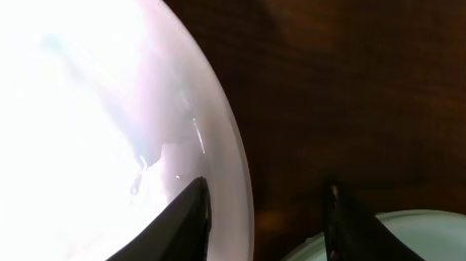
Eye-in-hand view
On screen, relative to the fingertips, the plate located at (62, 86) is higher.
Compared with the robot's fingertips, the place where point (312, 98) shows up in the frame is higher.
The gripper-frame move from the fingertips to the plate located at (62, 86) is 75 mm left, 19 mm up and 39 mm forward.
